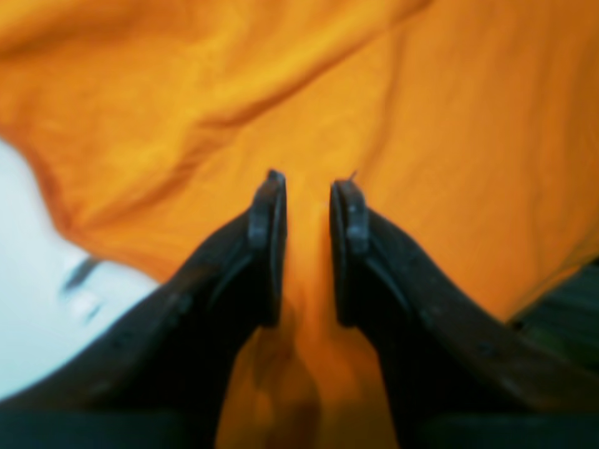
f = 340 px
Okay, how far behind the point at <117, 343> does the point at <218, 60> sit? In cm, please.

Approx. 11 cm

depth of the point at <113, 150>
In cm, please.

Approx. 16 cm

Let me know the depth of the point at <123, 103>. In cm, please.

Approx. 16 cm

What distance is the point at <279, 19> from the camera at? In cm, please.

Approx. 17 cm

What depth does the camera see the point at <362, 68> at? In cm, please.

Approx. 18 cm

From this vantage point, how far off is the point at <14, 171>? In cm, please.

Approx. 14 cm

